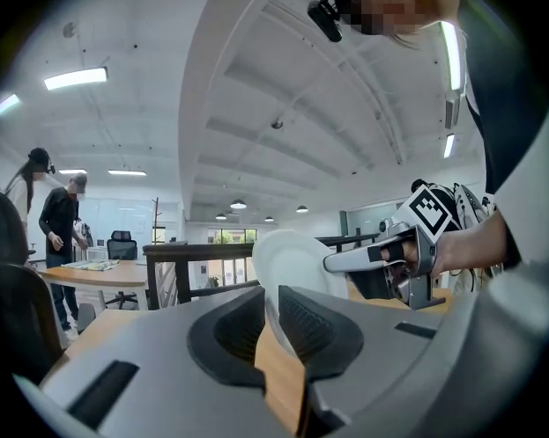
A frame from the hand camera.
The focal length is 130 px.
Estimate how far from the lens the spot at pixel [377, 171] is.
468cm from the camera.
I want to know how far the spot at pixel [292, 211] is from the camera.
703cm, roughly.
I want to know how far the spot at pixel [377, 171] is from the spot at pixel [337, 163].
~202cm
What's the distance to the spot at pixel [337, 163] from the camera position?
Maybe 460cm.
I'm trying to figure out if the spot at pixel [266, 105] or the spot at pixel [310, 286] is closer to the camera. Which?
the spot at pixel [310, 286]
